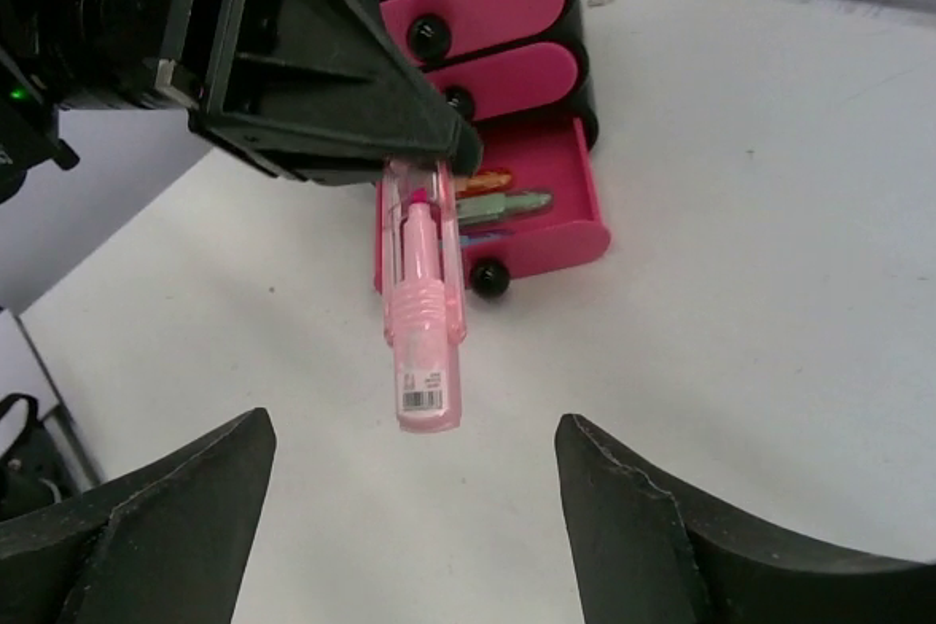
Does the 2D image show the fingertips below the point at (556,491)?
no
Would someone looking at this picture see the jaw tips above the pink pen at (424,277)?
no
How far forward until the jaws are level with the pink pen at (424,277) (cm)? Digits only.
6.5
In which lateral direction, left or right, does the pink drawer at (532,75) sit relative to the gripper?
right
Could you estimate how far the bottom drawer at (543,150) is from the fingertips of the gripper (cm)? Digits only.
42.8
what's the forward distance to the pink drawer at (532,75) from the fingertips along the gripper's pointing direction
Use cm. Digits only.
35.8
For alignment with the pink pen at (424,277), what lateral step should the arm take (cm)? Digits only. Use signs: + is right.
+0.1
